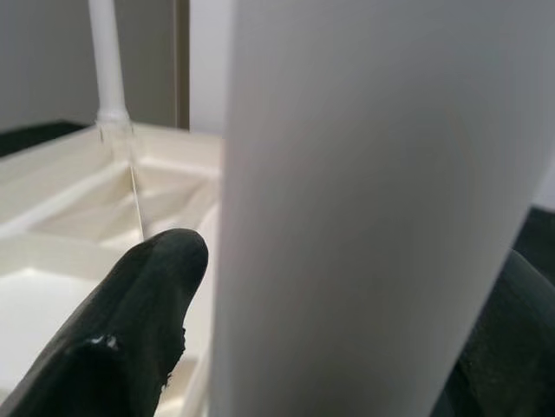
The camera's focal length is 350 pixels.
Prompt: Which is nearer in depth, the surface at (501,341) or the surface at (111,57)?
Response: surface at (501,341)

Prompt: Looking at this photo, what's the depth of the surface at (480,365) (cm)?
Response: 6.3

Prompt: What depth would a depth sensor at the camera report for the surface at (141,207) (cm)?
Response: 35.5

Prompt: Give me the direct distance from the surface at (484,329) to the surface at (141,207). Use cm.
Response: 34.1

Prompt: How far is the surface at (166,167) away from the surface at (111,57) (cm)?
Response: 18.2

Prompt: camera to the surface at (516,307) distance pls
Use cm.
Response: 6.1

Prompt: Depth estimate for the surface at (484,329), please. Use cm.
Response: 6.5

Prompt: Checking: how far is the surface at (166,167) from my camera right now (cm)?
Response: 45.6

